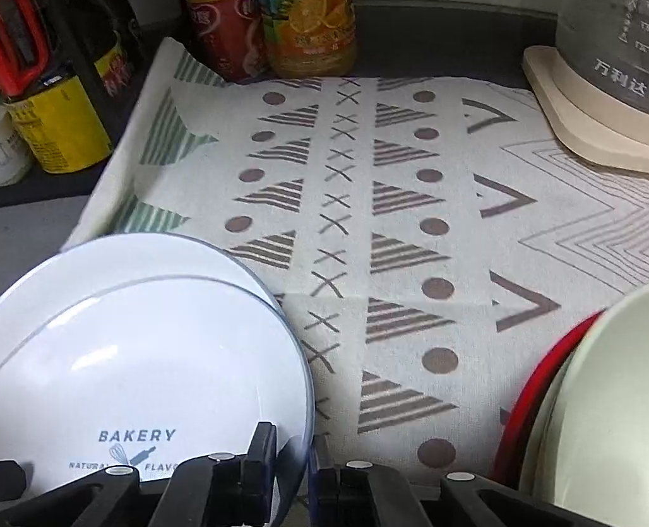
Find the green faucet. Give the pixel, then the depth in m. I don't see a green faucet.
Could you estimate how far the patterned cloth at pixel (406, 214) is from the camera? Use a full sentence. From the look of it, the patterned cloth at pixel (406, 214) is 0.30 meters from the camera.
